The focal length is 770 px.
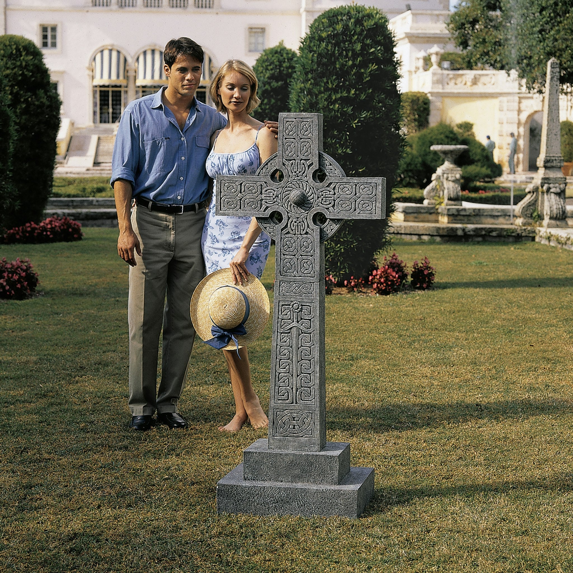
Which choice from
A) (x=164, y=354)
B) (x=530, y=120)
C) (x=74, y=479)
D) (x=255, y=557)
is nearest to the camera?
(x=255, y=557)

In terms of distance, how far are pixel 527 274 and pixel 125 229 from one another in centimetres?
680

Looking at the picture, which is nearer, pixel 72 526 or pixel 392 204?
pixel 72 526

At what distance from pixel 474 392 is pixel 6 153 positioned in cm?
644

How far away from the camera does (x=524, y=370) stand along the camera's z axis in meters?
5.22

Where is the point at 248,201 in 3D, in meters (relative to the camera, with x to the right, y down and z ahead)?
(-0.16, -0.35, 3.18)

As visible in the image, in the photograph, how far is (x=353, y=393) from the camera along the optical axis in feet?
15.6

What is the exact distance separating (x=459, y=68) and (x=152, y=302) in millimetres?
36606

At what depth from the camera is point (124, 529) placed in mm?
2930

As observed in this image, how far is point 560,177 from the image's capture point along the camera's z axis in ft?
44.8

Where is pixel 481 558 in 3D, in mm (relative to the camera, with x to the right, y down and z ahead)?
(675, 943, 2678)

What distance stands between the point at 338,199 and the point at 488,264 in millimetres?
7818

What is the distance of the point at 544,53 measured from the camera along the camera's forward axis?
2088 cm

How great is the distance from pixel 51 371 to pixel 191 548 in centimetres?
281

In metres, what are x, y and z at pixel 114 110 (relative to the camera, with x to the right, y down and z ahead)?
(-9.14, -9.38, 41.09)

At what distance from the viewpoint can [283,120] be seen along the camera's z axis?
10.2 ft

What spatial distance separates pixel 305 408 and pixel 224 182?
3.26 ft

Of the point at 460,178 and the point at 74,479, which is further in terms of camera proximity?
the point at 460,178

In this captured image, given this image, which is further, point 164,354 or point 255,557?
point 164,354

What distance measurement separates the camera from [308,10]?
133 ft

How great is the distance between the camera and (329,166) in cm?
311

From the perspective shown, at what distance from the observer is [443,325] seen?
6.71 m

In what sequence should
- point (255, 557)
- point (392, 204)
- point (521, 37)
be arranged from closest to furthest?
point (255, 557)
point (392, 204)
point (521, 37)
